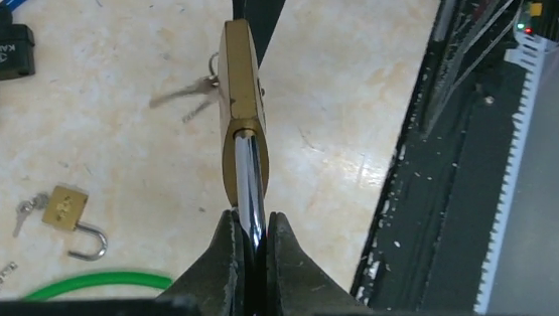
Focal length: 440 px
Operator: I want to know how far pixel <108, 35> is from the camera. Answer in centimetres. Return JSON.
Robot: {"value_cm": 46.2}
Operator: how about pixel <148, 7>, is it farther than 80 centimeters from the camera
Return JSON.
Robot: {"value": false}
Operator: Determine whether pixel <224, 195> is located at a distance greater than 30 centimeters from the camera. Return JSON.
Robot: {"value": true}
